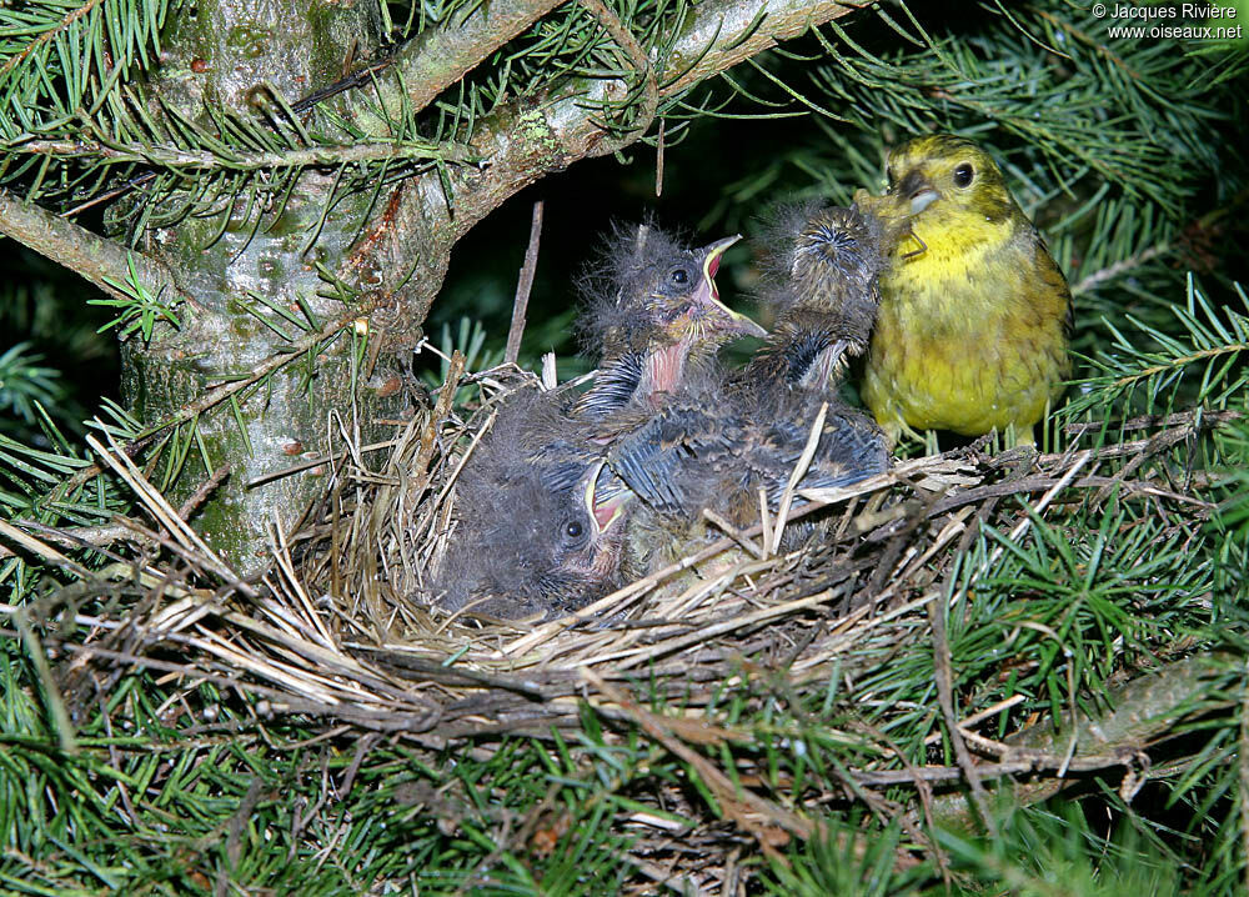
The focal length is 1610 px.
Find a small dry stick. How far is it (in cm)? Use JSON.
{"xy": [953, 716], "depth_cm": 38.2}
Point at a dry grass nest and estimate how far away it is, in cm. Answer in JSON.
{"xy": [596, 654], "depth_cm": 42.9}
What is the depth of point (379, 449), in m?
0.476
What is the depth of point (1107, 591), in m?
0.398
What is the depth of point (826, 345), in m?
0.526
